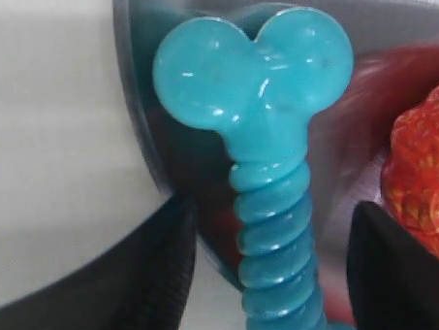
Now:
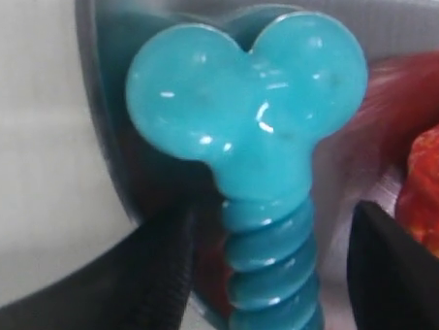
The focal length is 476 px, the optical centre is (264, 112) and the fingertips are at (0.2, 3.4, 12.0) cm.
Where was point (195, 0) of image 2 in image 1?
out of view
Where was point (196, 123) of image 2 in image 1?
[210, 99]
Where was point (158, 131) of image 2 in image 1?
[179, 105]
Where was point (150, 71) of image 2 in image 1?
[173, 55]
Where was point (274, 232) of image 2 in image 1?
[275, 189]
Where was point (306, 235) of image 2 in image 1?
[302, 193]
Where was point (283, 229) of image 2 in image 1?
[282, 187]
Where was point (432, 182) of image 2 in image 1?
[410, 152]
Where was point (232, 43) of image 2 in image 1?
[240, 32]
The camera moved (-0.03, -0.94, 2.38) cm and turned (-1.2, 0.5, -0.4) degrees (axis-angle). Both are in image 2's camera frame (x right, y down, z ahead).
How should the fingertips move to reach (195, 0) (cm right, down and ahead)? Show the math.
Same point in image 1: out of view, so can't triangulate
Depth ≈ 12.4 cm
Right of the camera = (x - centre x) × depth / focal length = (195 - 264) × 12.4 / 476 = -1.8 cm
Down from the camera = (y - centre y) × depth / focal length = (0 - 112) × 12.4 / 476 = -2.9 cm
From the fingertips = (right, down, depth) - fingertips = (-1.8, -2.9, 12.4) - (0.2, 3.4, 12.0) = (-2.0, -6.3, 0.4) cm
Would closing now pinch that exact spot? no
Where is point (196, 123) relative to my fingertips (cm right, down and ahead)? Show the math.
Same point in image 1: (210, 99)
Lens distortion: small
Without the rotation = (210, 99) rotated by (1.2, -0.5, 0.4) degrees = (206, 89)
Disparity in y = 89 - 123 = -34 px
Pixels from centre = 89 - 112 = -23 px
Depth = (focal length × move down - pixels from centre × move ahead) / disparity = (476 × (-0.94) - (-23) × 2.38) / (-34) = (-447.44 - (-54.74)) / (-34) = -392.7 / (-34) = 11.5 cm
Right of the camera = (x - centre x) × depth / focal length = (196 - 264) × 11.5 / 476 = -1.6 cm
Down from the camera = (y - centre y) × depth / focal length = (123 - 112) × 11.5 / 476 = 0.3 cm
From the fingertips = (right, down, depth) - fingertips = (-1.6, 0.3, 11.5) - (0.2, 3.4, 12.0) = (-1.8, -3.1, -0.5) cm
Would closing now pinch that exact spot? no
